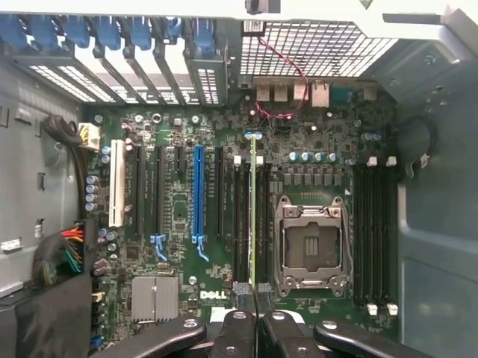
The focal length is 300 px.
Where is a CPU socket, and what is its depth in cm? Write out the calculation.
Position in the image: (312, 259)
Opposite edges: (312, 206), (312, 288)
Size in the image = 288 - 206 = 82 px
Actual size ≈ 8.3 cm
Distance = focal length · actual size / size in the image = 300 · 8.3 / 82 = 30.4 cm
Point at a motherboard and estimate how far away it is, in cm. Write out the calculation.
Position in the image: (191, 184)
Opposite edges: (98, 218), (363, 213)
Size in the image = √((363 - 98)² + (218 - 213)²) = 265 px
Actual size ≈ 27.2 cm
Distance = focal length · actual size / size in the image = 300 · 27.2 / 265 = 30.8 cm
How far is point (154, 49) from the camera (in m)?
0.198
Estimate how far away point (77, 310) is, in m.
0.247
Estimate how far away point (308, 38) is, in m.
0.208
